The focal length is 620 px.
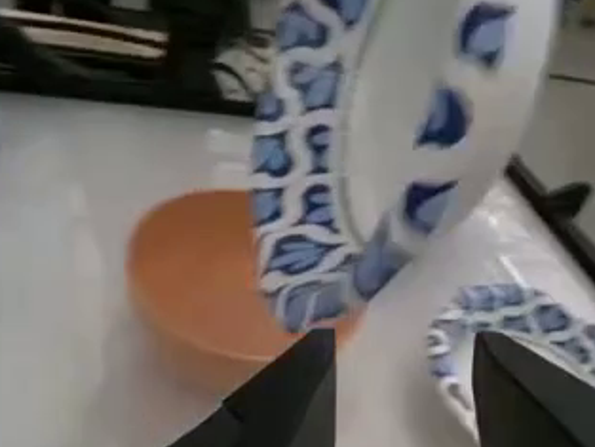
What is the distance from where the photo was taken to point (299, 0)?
0.288 metres

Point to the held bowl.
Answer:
(392,116)

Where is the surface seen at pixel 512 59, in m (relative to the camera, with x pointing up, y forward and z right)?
(0.042, 0.158, 0.056)

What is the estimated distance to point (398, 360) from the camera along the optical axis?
1.516ft

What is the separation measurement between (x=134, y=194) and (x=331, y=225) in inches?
12.01

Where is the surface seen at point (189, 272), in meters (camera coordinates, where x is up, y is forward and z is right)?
(-0.036, 0.453, -0.077)

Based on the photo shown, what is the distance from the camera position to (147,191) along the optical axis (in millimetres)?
540

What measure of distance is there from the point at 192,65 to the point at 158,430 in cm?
38.8

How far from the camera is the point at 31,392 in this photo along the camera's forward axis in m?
0.363

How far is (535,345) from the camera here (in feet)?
1.548

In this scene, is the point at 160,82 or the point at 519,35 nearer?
the point at 519,35

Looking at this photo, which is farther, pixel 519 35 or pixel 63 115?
pixel 63 115

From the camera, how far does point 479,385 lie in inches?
3.80

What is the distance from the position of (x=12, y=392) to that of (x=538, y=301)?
0.374 metres

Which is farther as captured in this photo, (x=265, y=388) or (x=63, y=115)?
(x=63, y=115)

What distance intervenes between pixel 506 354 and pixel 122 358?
34.1 centimetres

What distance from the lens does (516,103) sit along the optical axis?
0.532 ft

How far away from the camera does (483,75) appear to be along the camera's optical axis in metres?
0.158
